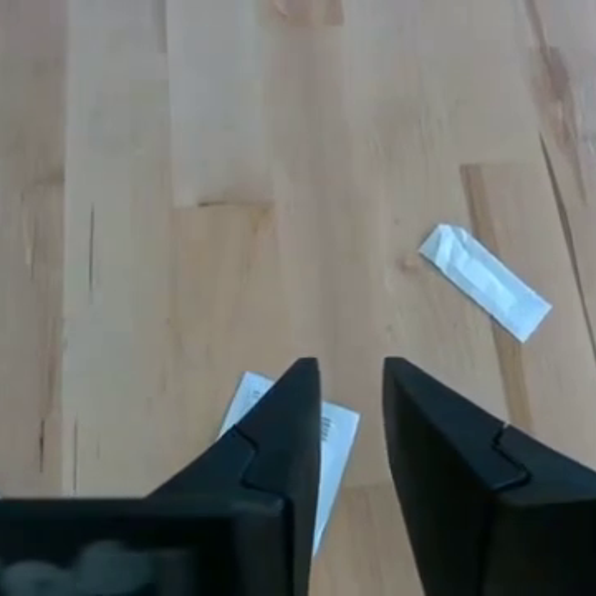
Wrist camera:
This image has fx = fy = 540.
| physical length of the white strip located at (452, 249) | 6.0cm |
